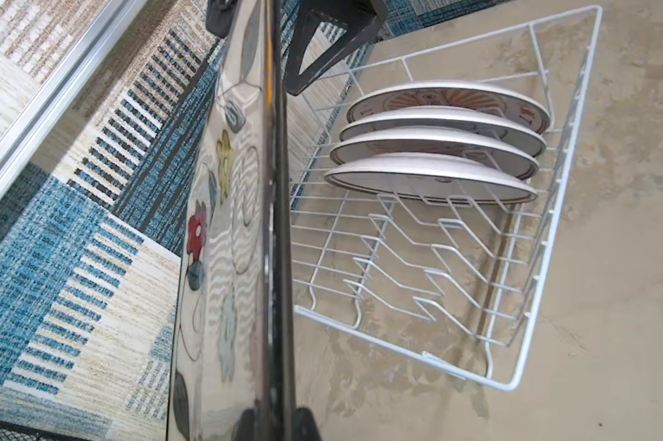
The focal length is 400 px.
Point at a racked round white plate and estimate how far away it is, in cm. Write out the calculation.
Location: (461, 93)
Edge pixels: (361, 98), (546, 110)
Span in pixels = sqrt((546 - 361)**2 + (110 - 98)**2) = 185 px
Actual span ~ 16.5 cm
Distance from the camera = focal length * actual span / span in pixels = 400 * 16.5 / 185 = 35.7 cm
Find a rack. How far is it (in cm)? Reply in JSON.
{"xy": [422, 275], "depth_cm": 46.3}
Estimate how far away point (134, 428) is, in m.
0.535
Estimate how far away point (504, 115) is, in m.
0.355
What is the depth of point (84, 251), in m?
0.490
